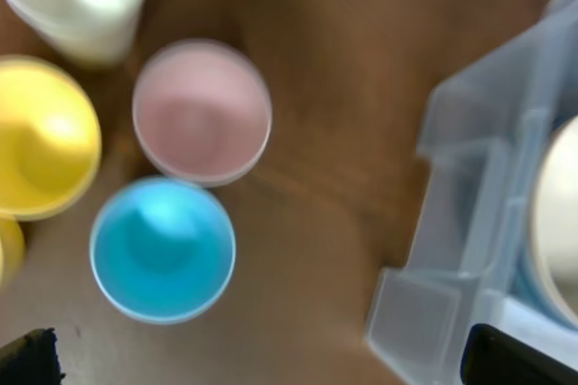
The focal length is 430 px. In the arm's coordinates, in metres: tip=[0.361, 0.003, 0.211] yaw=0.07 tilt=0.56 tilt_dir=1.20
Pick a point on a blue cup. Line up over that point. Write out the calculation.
Blue cup: at (163, 232)
Where the gripper would land: (173, 257)
Gap right in the image ≈ -0.008 m
Gap up in the image ≈ 0.018 m
Image right, in the arm's axes = (cos(yaw), sin(yaw)) = (cos(0.07), sin(0.07)) = (0.998, 0.070)
Image up, in the arm's axes = (-sin(yaw), cos(yaw)) = (-0.070, 0.998)
Move = gap right × image right + gap up × image up = -0.008 × (0.998, 0.070) + 0.018 × (-0.070, 0.998) = (-0.009, 0.017) m
New position = tip + move = (0.361, 0.003) + (-0.009, 0.017) = (0.352, 0.020) m
Length of the move = √((-0.009)² + 0.017²) = 0.019 m
Lined up before moving (within 0.02 m)? 0.019 < 0.02, so yes
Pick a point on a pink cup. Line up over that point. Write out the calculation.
Pink cup: at (201, 94)
Where the gripper would land: (173, 257)
Gap right in the image ≈ 0.015 m
Gap up in the image ≈ 0.114 m
Image right, in the arm's axes = (cos(yaw), sin(yaw)) = (cos(0.07), sin(0.07)) = (0.998, 0.070)
Image up, in the arm's axes = (-sin(yaw), cos(yaw)) = (-0.070, 0.998)
Move = gap right × image right + gap up × image up = 0.015 × (0.998, 0.070) + 0.114 × (-0.070, 0.998) = (0.007, 0.115) m
New position = tip + move = (0.361, 0.003) + (0.007, 0.115) = (0.368, 0.118) m
Length of the move = √(0.007² + 0.115²) = 0.115 m
Lined up before moving (within 0.02 m)? 0.115 ≥ 0.02, so no
